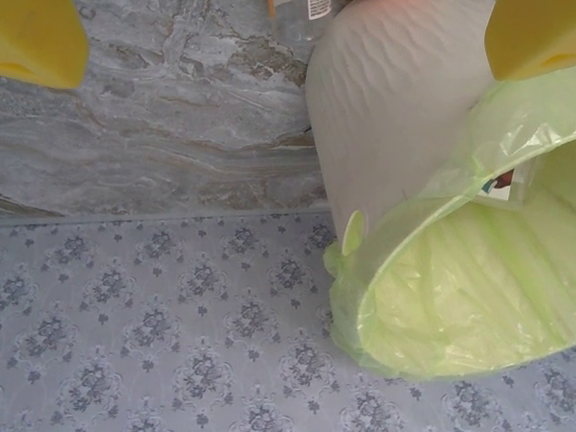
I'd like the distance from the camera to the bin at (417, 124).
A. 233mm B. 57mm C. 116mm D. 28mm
A.
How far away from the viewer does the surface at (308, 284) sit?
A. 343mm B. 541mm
B.
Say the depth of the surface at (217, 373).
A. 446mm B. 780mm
A.
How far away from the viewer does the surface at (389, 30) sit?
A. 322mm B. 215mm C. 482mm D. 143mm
A.
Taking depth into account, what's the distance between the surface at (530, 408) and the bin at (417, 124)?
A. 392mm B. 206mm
A.
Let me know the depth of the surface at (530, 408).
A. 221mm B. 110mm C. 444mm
C.
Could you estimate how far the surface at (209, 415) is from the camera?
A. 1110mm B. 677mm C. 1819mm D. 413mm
D.
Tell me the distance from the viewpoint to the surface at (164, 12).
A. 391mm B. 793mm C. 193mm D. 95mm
A.
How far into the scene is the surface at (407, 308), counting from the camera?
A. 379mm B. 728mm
A.
